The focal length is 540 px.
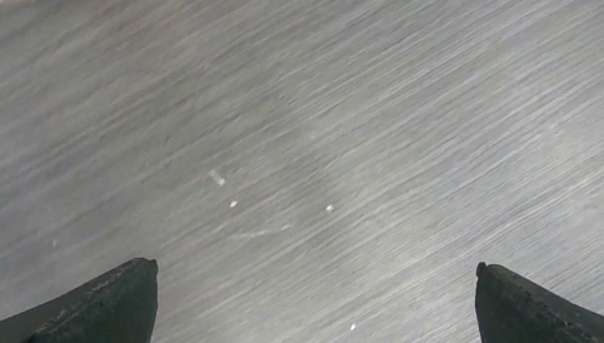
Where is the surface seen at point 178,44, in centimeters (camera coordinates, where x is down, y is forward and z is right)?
(-7.1, 31.4, -7.0)

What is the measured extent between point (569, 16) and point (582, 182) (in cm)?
9.8

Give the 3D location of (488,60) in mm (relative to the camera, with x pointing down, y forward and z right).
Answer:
(-65, 317, 110)

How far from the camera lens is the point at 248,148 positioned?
31.6 cm

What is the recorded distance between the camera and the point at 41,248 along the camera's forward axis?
31.6 centimetres

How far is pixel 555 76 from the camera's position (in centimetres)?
31.8

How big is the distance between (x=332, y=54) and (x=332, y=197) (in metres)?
0.08

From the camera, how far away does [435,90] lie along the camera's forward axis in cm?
31.7

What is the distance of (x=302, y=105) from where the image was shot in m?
0.32

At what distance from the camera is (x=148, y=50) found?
1.028 feet

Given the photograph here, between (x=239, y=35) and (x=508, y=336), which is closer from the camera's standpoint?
(x=508, y=336)

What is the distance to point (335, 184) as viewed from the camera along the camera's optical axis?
317 millimetres

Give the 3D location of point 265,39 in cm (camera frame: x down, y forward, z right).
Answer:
(-7.5, 31.5, -2.0)

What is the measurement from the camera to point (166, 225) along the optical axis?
31.7cm

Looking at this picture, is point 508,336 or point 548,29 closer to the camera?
point 508,336

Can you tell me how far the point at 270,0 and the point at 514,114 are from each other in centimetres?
15.7

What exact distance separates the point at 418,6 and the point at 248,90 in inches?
4.31

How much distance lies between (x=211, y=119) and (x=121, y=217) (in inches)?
3.03

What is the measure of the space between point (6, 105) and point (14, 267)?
93 mm

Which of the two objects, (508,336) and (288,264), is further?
(288,264)

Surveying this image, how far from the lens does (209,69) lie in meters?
0.32
